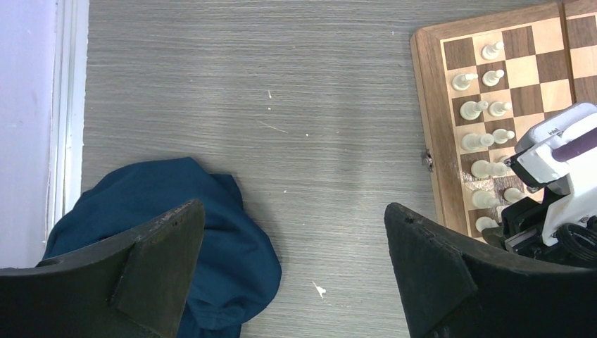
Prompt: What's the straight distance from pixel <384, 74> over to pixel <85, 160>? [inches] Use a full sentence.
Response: Between pixel <384, 74> and pixel <85, 160>, the distance is 15.5 inches.

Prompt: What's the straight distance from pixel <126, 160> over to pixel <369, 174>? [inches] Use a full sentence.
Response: Between pixel <126, 160> and pixel <369, 174>, the distance is 12.1 inches.

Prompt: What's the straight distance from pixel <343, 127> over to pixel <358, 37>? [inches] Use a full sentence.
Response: Between pixel <343, 127> and pixel <358, 37>, the distance is 4.2 inches.

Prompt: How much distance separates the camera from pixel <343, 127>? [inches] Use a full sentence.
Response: The depth of pixel <343, 127> is 14.3 inches.

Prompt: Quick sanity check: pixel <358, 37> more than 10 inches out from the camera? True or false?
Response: True.

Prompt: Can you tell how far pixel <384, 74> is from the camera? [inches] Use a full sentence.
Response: Measured from the camera, pixel <384, 74> is 14.1 inches away.

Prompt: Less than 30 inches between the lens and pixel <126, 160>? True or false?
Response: True.

